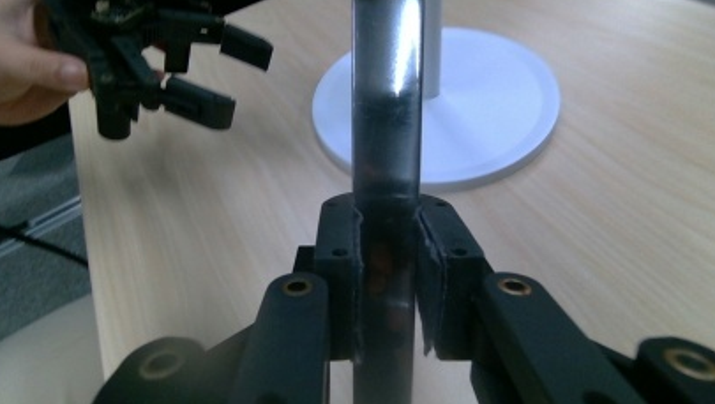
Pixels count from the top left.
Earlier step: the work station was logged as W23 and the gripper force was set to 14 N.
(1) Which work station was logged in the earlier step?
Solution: Station W23
(2) What's nearer the camera in this picture, pixel (x=459, y=89) or pixel (x=428, y=221)? Answer in a sentence.
Solution: It's pixel (x=428, y=221).
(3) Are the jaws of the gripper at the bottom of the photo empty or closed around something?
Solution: They are closed around a shiny, dark, upright bar.
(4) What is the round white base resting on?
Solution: The round white base is resting on the wooden table.
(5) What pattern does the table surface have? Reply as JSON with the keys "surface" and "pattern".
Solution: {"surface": "table", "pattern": "light wood grain"}
(6) How far into the scene is the light wood counter near (x=629, y=221), counting from the camera? No need to be exact. Answer in a sentence.
Solution: The camera is 0.25 metres from the light wood counter near (x=629, y=221).
(7) What is the distance between the camera and pixel (x=645, y=235)? No need to be exact. Answer in a sentence.
Solution: It's about 0.24 metres away.
(8) How far away from the viewer does the point near (x=385, y=124) sit? No need to be exact. Answer in a sentence.
Solution: It's 0.09 metres away.
